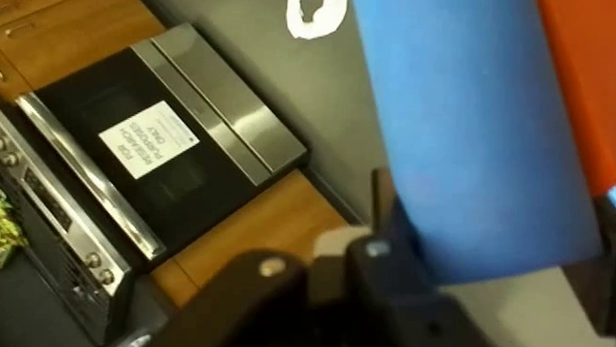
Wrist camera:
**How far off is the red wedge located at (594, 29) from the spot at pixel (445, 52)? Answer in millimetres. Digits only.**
41

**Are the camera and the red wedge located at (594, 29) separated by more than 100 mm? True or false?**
True

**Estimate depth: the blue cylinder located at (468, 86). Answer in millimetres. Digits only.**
128

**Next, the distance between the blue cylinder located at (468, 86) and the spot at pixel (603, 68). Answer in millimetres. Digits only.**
38

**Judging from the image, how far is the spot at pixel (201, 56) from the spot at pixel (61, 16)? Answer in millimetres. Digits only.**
547

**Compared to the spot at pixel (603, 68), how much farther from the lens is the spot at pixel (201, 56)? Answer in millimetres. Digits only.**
2552

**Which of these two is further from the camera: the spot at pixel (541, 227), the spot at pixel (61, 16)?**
spot at pixel (61, 16)

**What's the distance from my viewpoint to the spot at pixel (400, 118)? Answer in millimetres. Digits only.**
137

